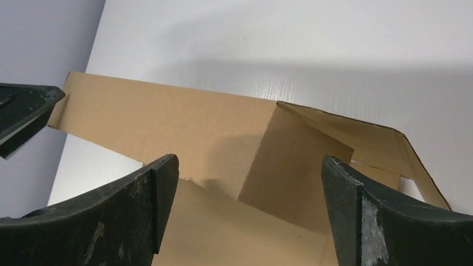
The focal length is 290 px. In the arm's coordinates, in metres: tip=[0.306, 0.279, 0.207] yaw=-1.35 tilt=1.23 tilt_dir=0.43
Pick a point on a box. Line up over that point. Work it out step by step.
Box: at (248, 238)
Where the gripper would land: (255, 165)
Offset right in the image ≈ -0.121 m
Offset up in the image ≈ -0.052 m
Image right, in the arm's axes = (cos(yaw), sin(yaw)) = (cos(-1.35), sin(-1.35)) = (0.219, -0.976)
Image up, in the arm's axes = (-sin(yaw), cos(yaw)) = (0.976, 0.219)
Move = offset right × image right + offset up × image up = -0.121 × (0.219, -0.976) + (-0.052) × (0.976, 0.219) = (-0.077, 0.107) m
Goal = tip + move = (0.306, 0.279) + (-0.077, 0.107) = (0.229, 0.386) m
Distance to move = √((-0.077)² + 0.107²) = 0.132 m
Lined up before the move (within 0.02 m)? 0.132 ≥ 0.02, so no
